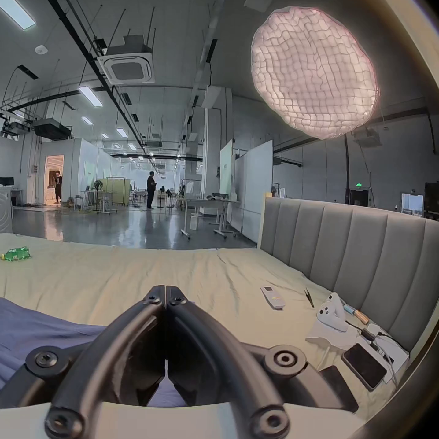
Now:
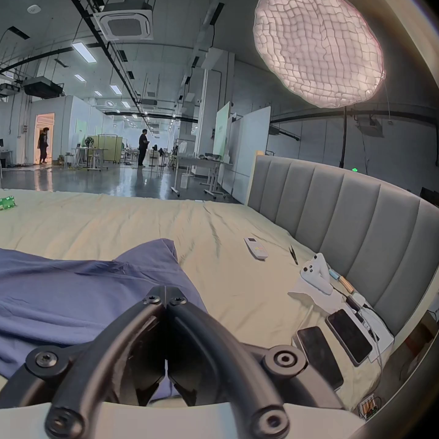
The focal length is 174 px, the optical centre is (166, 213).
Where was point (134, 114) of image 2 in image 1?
[141, 156]
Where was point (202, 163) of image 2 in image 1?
[210, 204]
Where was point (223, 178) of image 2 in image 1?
[232, 216]
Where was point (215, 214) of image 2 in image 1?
[230, 263]
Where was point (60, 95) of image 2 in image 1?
[69, 138]
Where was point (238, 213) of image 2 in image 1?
[253, 259]
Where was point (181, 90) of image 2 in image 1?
[184, 130]
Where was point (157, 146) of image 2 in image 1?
[165, 188]
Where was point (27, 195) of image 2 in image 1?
[41, 245]
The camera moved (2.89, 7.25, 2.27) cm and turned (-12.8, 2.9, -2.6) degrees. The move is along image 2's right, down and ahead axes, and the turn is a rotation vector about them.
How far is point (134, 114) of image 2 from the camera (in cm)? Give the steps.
In image 1: (141, 156)
Lens distortion: too large to triangulate
Depth ≈ 634.3 cm
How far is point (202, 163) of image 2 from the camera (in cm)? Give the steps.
In image 1: (210, 204)
Lens distortion: small
Without the rotation = (210, 204) rotated by (12.8, -2.9, 2.6) degrees = (203, 166)
Shift in y = 166 - 163 = 3 px, too small to triangulate
Depth ≈ 319.9 cm
